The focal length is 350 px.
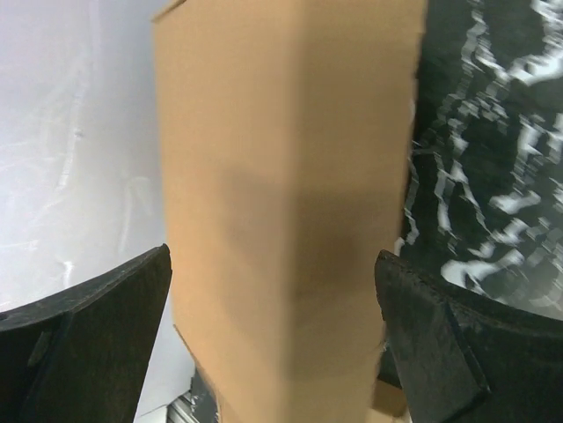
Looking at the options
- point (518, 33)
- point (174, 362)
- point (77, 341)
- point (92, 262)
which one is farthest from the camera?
point (174, 362)

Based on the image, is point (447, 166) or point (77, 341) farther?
point (447, 166)

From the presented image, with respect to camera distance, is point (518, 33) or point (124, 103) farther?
point (124, 103)

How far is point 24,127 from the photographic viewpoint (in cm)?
26.0

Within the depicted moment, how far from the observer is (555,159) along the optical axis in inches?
7.65

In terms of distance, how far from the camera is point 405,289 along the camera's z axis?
11.3cm

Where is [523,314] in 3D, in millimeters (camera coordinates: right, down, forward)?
(58, 23, 80)

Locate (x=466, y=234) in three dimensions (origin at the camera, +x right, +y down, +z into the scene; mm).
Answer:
(129, 14, 230)

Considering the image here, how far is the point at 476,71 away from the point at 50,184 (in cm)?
32.9

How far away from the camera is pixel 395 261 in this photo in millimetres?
126

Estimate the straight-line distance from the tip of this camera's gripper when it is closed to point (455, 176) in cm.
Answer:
15.2

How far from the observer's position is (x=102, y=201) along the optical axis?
1.073ft

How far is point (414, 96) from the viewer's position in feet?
0.776

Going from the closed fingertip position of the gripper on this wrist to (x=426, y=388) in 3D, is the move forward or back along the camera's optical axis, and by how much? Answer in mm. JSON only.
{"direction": "back", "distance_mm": 52}

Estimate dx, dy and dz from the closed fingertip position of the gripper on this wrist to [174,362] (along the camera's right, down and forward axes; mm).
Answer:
(-142, 193, 341)

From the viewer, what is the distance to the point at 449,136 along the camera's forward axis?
22.7 centimetres

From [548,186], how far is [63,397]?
24.6cm

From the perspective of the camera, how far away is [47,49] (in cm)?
25.5

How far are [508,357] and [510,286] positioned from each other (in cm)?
19.0

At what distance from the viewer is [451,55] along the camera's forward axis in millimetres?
218

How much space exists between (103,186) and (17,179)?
2.70 inches

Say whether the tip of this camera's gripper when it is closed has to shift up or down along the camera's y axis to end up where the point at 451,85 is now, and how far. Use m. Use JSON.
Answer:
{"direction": "up", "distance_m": 0.102}

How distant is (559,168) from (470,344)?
0.578 feet

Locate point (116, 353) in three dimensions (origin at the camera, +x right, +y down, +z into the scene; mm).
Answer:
(-46, 41, 99)

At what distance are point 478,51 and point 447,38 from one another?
0.84 inches

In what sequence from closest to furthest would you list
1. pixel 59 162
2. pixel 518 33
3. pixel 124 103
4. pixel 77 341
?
1. pixel 77 341
2. pixel 518 33
3. pixel 59 162
4. pixel 124 103

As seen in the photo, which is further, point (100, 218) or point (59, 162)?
point (100, 218)
